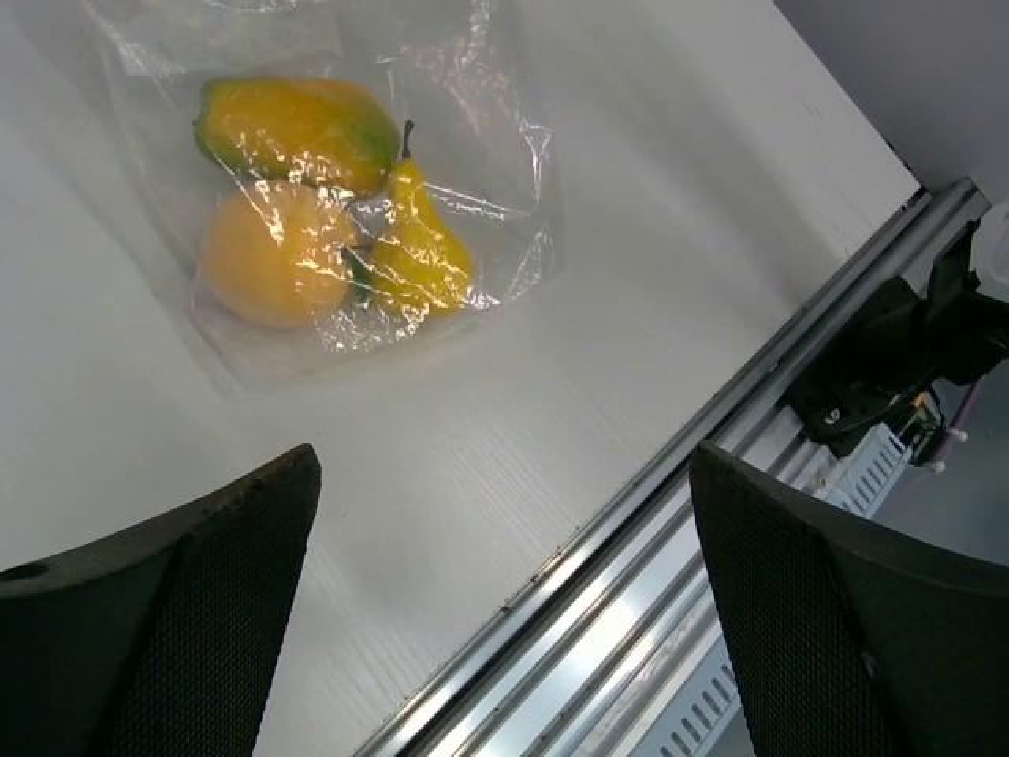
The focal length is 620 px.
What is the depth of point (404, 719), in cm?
32.7
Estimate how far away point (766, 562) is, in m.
0.107
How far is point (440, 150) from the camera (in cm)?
43.5
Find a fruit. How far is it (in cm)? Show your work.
Position in the image: (292, 128)
Opposite edges: (199, 112), (396, 147)
Size in pixels = √((396 − 199)² + (147 − 112)²) = 200 px
True size ≈ 10.8 cm
Distance = focal length × true size / size in pixels = 620 × 10.8 / 200 = 33.5 cm
